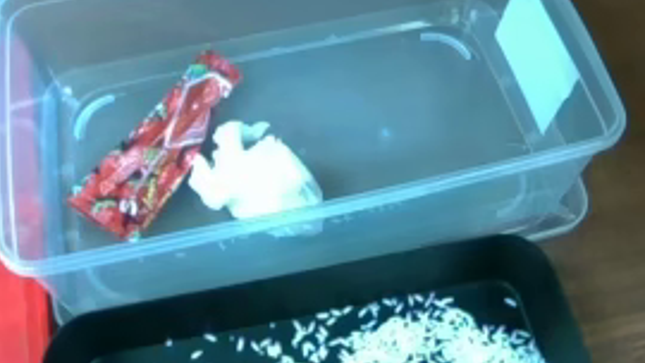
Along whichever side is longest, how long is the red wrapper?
131 mm
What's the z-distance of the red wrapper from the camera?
455 mm
